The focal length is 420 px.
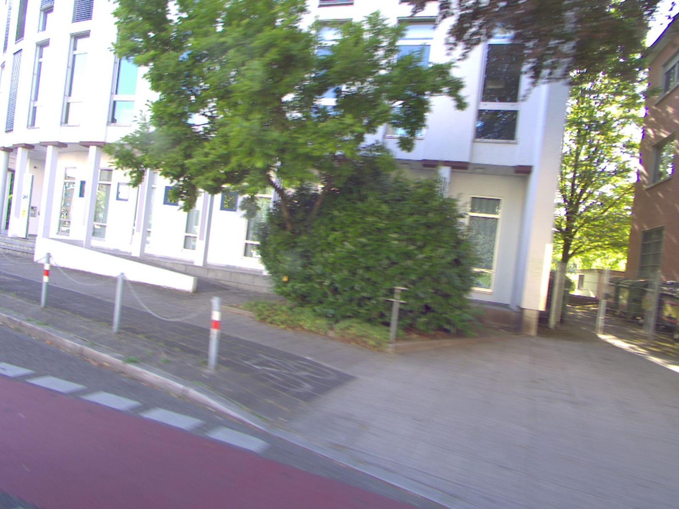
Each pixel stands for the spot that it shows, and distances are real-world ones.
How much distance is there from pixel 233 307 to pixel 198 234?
5.00m

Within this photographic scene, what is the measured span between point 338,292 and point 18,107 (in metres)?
17.2

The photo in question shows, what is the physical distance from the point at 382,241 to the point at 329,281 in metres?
1.24

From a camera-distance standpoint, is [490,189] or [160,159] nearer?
[160,159]

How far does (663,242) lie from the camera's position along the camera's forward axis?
15.2m

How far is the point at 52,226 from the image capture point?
58.7 ft

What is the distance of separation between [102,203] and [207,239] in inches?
248

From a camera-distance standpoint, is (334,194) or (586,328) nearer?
(334,194)

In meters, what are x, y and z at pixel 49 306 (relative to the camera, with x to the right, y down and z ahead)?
(-5.18, 0.89, 7.50)

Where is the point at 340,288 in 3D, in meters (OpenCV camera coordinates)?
(0.03, 0.58, 7.32)

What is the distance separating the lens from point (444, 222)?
734 cm

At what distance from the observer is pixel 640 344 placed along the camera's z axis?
397 inches

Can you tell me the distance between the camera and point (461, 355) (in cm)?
724

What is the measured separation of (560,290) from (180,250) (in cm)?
1226

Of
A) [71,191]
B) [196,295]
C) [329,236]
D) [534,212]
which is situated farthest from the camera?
[71,191]

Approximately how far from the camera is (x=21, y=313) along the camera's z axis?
6691 mm

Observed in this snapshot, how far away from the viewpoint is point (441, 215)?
7.23m

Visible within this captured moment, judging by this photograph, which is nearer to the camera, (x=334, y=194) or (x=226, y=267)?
(x=334, y=194)

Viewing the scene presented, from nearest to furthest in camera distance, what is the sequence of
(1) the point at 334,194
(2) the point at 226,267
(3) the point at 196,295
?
(1) the point at 334,194 < (3) the point at 196,295 < (2) the point at 226,267

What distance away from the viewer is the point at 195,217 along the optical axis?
1510cm

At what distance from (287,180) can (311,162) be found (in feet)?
2.90

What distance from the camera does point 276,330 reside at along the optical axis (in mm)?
7681

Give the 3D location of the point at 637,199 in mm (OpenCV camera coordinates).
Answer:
(12641, -2213, 17743)
